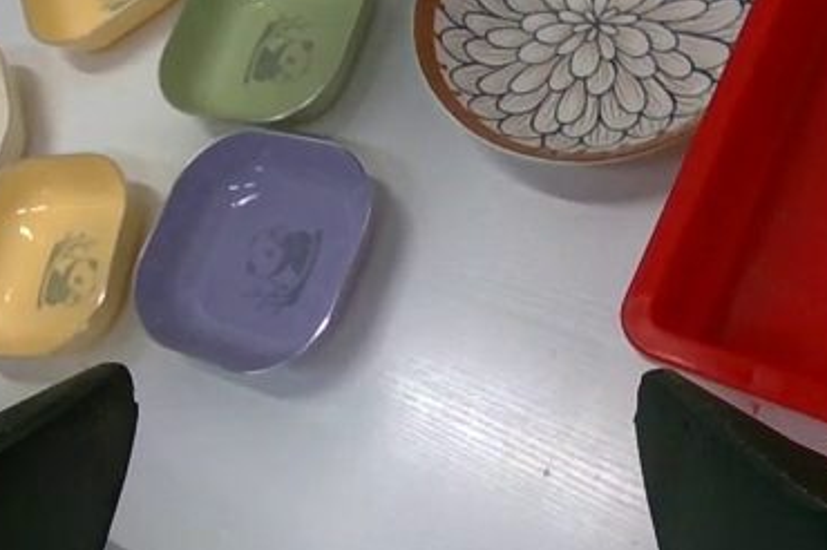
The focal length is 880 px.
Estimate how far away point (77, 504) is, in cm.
12.4
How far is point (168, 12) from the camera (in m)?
0.657
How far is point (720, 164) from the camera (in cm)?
38.6
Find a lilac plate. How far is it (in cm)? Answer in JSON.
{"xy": [253, 247], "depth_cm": 54.7}
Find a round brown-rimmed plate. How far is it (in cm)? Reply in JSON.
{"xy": [582, 50], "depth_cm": 50.4}
